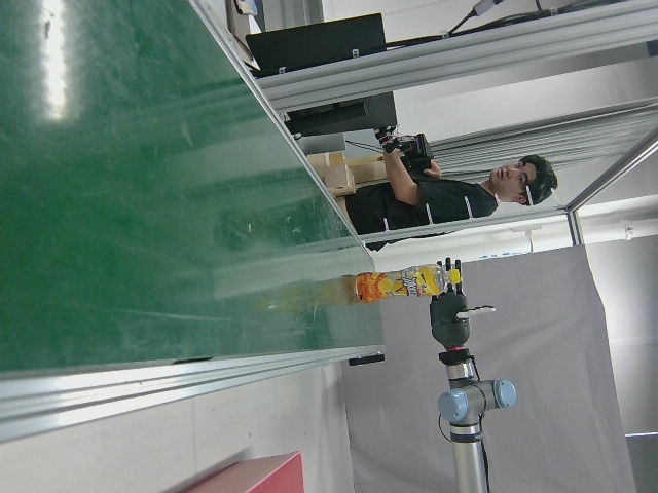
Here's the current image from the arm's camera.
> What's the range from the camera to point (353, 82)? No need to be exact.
Depth: 71 cm.
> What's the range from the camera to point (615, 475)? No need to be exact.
Depth: 151 cm.
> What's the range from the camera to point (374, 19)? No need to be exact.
Depth: 111 cm.
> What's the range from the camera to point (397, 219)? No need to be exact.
Depth: 197 cm.
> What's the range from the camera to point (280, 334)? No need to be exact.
Depth: 44 cm.
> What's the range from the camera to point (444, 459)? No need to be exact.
Depth: 164 cm.
